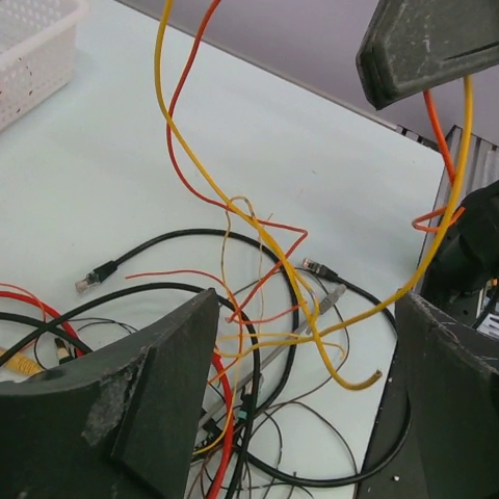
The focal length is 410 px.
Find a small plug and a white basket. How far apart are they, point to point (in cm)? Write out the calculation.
Small plug: pixel (102, 272), depth ≈ 39.5 cm
White basket: pixel (44, 41), depth ≈ 42.3 cm
Difference in the image plane ≈ 25.4 cm
Depth difference = 42.3 − 39.5 = 2.8 cm
Total distance = √(difference in the image plane² + depth difference²) = √(25.4² + 2.8²) = 25.6 cm
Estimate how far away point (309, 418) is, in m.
0.381
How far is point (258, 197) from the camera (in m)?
0.511
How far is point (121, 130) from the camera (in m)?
0.514
